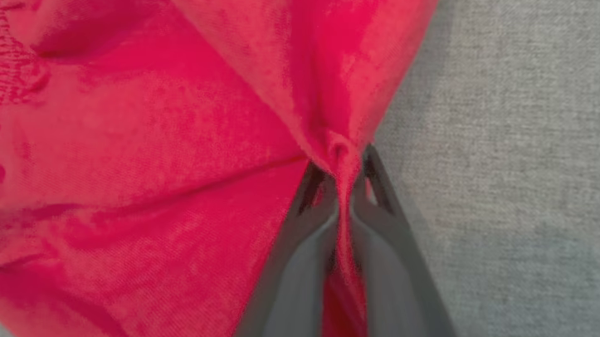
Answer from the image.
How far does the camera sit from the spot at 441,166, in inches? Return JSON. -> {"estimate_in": 4.6}
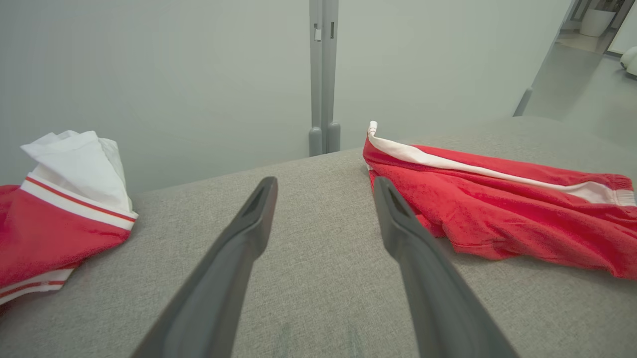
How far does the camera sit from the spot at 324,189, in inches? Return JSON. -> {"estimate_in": 10.9}
